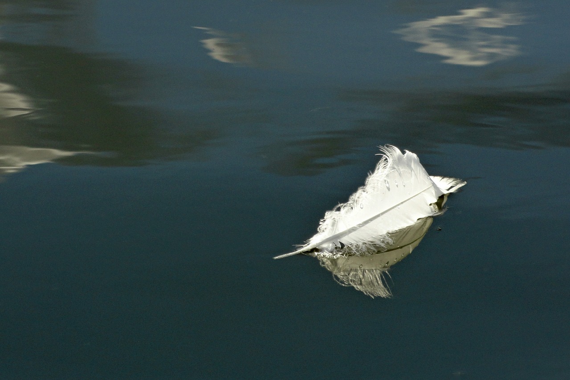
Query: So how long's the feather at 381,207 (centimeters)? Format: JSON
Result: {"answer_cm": 12.0}
